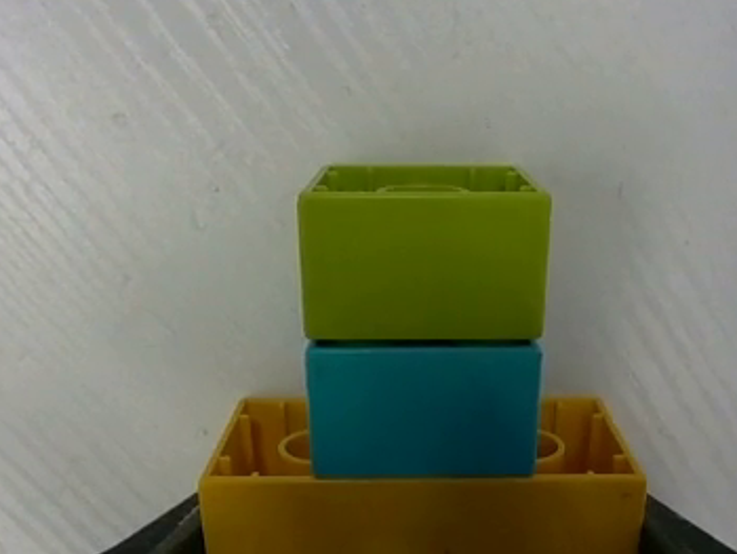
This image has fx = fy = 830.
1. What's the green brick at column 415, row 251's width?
0.031 metres
